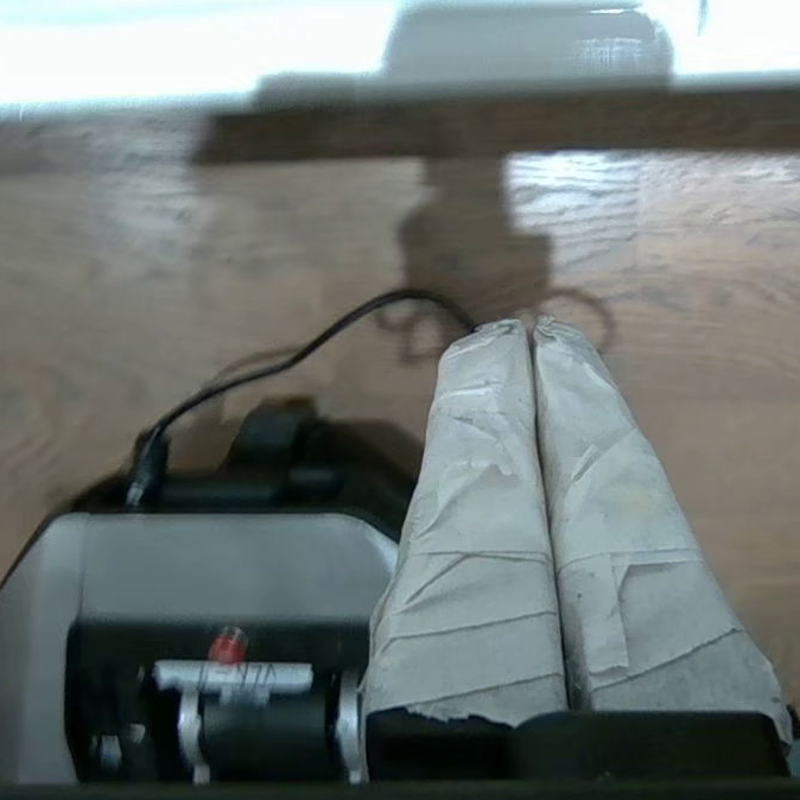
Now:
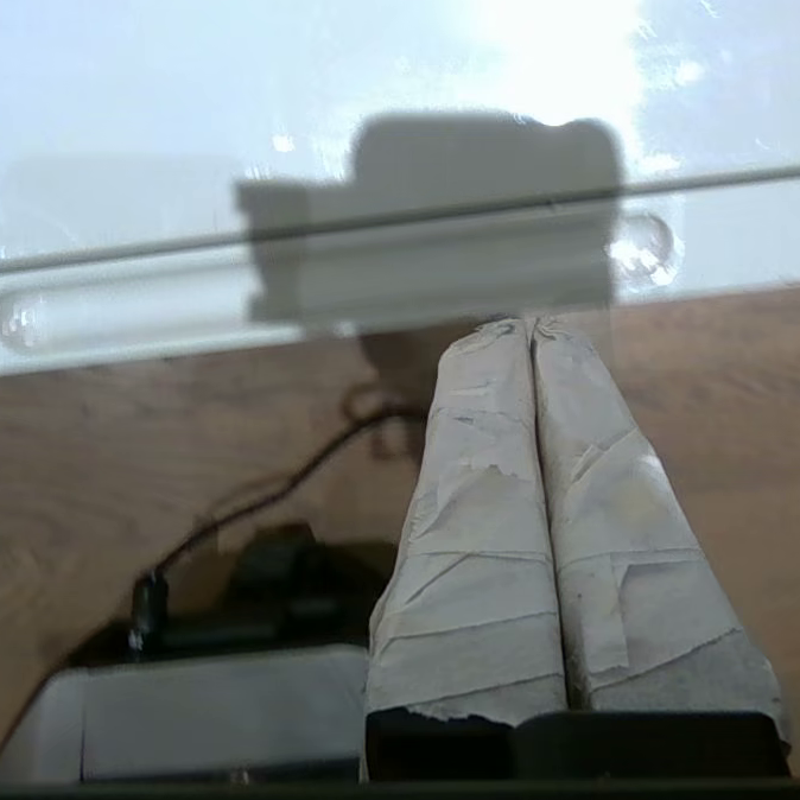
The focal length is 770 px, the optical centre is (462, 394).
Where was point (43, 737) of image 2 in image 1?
[43, 577]
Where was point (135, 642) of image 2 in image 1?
[135, 493]
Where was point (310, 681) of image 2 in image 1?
[304, 546]
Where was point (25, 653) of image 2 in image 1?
[31, 497]
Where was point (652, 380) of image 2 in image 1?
[675, 281]
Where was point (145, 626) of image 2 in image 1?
[146, 479]
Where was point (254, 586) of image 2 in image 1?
[255, 453]
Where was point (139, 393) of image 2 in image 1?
[150, 252]
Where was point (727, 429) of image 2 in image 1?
[746, 339]
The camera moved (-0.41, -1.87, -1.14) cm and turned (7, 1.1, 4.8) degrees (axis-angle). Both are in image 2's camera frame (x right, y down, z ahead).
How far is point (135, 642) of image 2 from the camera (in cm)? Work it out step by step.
Same point in image 1: (135, 493)
Lens distortion: small
With the camera's turn undone = (135, 493) rotated by (-7, -1.1, -4.8) degrees = (122, 621)
Disparity in y = 621 - 642 = -21 px
Pixels from centre = 621 - 394 = 227 px
Depth = (focal length * move down - pixels from centre * move ahead) / disparity = (770 * (-1.87) - 227 * (-1.14)) / (-21) = (-1439.9 - (-258.78)) / (-21) = -1181.12 / (-21) = 56.2 cm
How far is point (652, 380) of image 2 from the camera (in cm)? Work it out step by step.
Same point in image 1: (675, 281)
Lens distortion: small
With the camera's turn undone = (675, 281) rotated by (-7, -1.1, -4.8) degrees = (651, 360)
Disparity in y = 360 - 380 = -20 px
Pixels from centre = 360 - 394 = -34 px
Depth = (focal length * move down - pixels from centre * move ahead) / disparity = (770 * (-1.87) - (-34) * (-1.14)) / (-20) = (-1439.9 - 38.76) / (-20) = -1478.66 / (-20) = 73.9 cm
